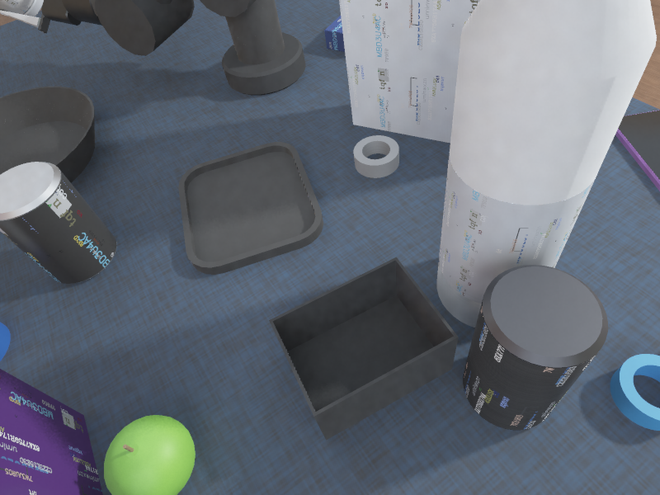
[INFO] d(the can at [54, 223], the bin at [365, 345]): 30.3 centimetres
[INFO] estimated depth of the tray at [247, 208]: 50.0 centimetres
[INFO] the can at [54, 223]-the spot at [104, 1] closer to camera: The can at [54, 223]
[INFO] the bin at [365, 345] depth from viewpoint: 38.0 centimetres
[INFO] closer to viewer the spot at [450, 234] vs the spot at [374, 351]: The spot at [450, 234]
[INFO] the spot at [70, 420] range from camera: 35.1 centimetres
